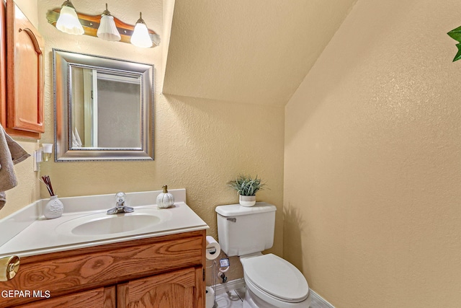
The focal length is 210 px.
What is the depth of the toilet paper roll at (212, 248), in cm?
128.9
